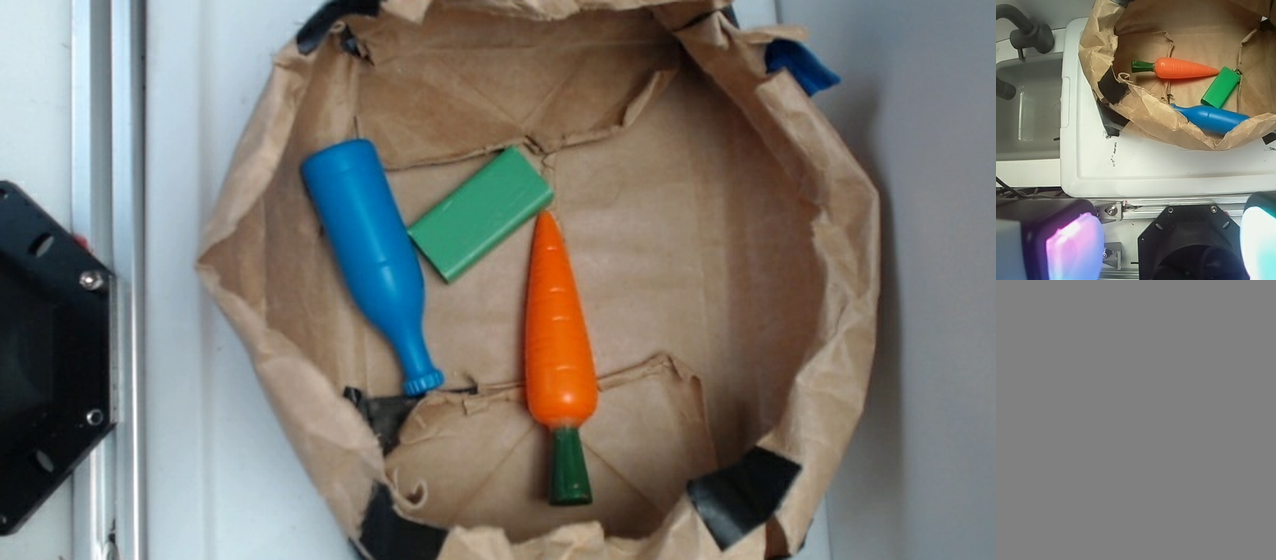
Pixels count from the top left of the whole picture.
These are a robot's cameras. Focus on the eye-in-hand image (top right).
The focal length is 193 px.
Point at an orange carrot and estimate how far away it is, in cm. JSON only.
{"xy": [1183, 68], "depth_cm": 27.1}
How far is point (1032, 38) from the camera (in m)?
0.300
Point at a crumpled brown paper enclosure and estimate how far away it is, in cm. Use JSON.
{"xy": [1157, 119], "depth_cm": 17.1}
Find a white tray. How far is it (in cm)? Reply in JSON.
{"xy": [1186, 169], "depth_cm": 28.9}
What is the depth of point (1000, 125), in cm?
34.7
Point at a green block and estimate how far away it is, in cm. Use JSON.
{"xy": [1220, 87], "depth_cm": 27.5}
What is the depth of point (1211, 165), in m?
0.288
